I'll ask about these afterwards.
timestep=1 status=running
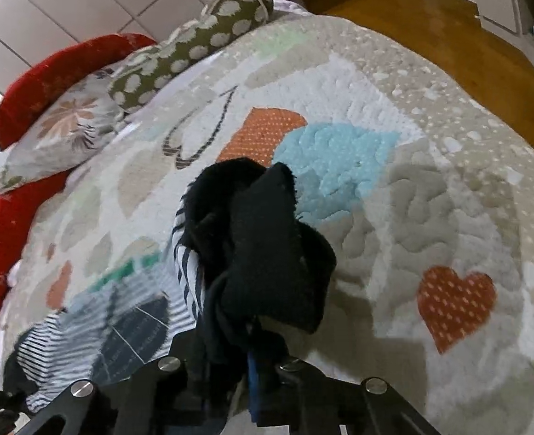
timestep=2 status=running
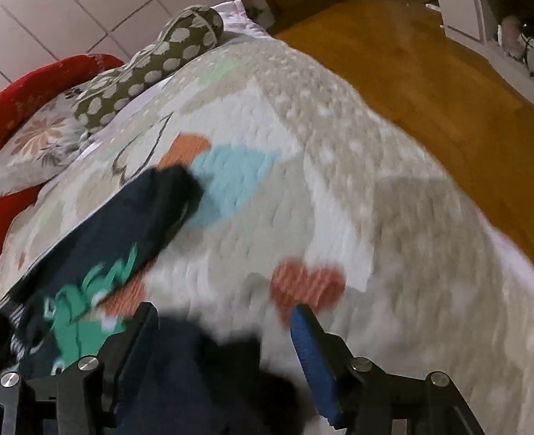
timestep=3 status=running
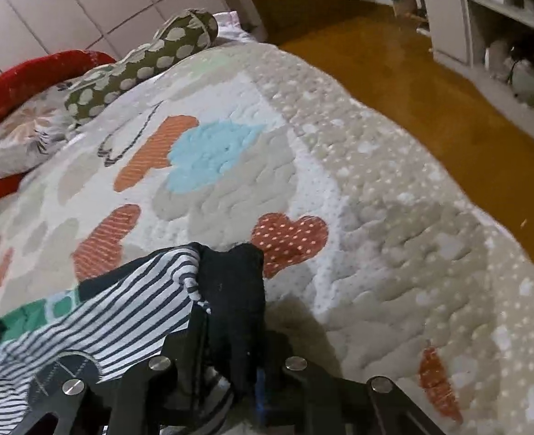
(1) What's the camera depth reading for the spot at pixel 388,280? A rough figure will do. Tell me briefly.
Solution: Maybe 13 cm.
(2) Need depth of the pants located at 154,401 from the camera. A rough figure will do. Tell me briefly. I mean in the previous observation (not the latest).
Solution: Roughly 14 cm from the viewpoint.
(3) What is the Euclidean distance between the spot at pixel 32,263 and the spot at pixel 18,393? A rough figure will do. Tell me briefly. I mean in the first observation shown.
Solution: roughly 39 cm
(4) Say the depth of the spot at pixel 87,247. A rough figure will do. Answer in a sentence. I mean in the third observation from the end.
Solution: It's about 34 cm away.
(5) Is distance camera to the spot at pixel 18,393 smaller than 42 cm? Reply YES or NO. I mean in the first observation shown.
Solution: YES.
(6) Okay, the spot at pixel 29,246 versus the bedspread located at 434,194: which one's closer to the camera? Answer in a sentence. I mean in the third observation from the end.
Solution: That's the bedspread located at 434,194.
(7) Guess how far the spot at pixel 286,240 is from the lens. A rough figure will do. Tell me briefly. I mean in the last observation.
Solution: About 16 cm.
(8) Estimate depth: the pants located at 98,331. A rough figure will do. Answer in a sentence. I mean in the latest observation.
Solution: I'd estimate 14 cm.
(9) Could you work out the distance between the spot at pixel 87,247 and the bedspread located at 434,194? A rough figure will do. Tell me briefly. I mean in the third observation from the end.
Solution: 41 cm or so.
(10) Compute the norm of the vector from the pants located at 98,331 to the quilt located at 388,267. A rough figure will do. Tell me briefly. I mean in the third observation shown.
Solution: Estimated: 17 cm.
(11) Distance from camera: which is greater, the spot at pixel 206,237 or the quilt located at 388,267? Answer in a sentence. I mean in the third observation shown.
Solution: My answer is the spot at pixel 206,237.
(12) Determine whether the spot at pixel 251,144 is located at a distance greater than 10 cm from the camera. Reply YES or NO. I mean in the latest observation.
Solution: YES.
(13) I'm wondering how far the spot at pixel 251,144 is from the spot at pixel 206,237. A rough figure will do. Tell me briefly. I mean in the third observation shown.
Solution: Roughly 9 cm in a straight line.
